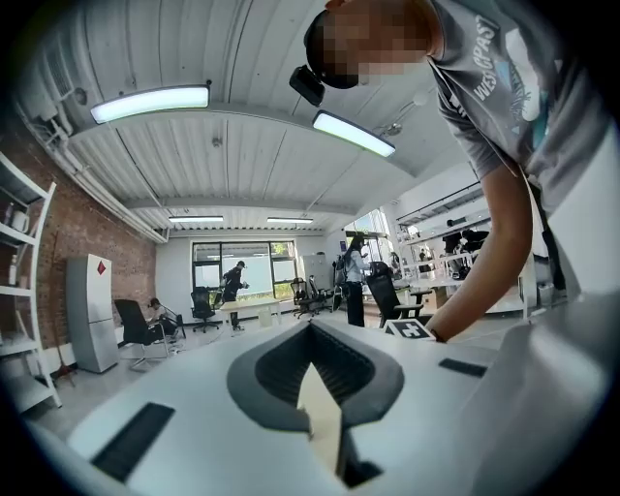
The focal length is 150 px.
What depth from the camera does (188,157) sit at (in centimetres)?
159.6

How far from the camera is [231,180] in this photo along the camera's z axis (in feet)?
8.201

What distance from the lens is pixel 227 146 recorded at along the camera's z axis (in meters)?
1.716

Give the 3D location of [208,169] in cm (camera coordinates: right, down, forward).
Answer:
(-172.0, -135.5, 200.6)

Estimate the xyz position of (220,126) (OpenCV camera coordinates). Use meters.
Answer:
(-1.134, -1.546, 1.348)

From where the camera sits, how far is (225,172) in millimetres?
2244

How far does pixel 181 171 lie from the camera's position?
5.890ft

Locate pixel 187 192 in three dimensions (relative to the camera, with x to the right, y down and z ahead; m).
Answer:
(-2.479, -1.146, 2.335)

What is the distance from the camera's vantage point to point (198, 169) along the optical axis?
6.239 ft

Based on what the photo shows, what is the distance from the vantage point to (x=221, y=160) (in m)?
1.930

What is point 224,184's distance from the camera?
254.8 centimetres

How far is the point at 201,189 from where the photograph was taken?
2444 mm
